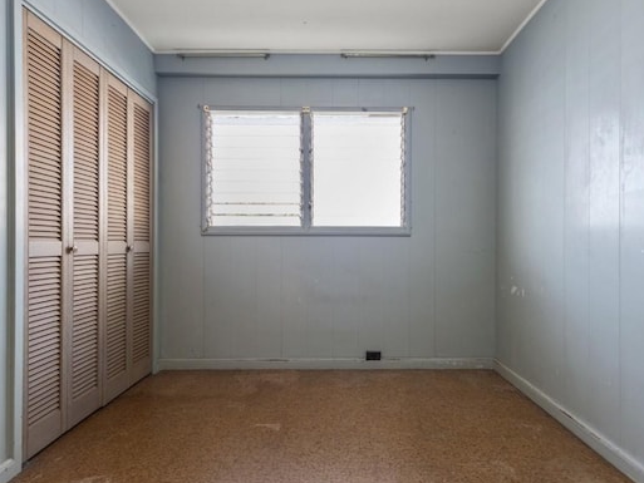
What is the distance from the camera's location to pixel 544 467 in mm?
2014

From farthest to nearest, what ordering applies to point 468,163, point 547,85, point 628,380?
1. point 468,163
2. point 547,85
3. point 628,380

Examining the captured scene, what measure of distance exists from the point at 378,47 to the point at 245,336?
8.69 feet

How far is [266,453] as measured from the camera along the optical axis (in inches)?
86.5

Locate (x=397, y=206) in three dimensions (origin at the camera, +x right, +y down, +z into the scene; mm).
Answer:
(659, -307, 3562)

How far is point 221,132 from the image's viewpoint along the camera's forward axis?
3586 mm

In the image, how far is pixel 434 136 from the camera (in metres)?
3.52

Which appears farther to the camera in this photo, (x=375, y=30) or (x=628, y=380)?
(x=375, y=30)

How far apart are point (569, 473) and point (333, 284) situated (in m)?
2.08

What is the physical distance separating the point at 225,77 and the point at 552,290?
3.03 meters

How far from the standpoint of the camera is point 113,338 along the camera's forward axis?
2918mm

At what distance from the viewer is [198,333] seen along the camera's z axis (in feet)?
11.8

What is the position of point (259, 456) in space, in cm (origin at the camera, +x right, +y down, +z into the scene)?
(-32, 111, 217)

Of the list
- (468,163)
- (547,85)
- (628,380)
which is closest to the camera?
(628,380)

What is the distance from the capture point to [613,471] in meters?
1.95

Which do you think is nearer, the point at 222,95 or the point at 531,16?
the point at 531,16

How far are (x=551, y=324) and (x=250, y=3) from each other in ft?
9.36

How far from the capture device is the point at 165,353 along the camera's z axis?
360cm

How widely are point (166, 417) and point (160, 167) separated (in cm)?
200

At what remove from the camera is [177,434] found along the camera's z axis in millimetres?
2424

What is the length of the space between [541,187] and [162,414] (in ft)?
9.49

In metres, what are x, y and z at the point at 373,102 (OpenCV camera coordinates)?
(0.45, -1.20, 3.51)

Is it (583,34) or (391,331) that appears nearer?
(583,34)
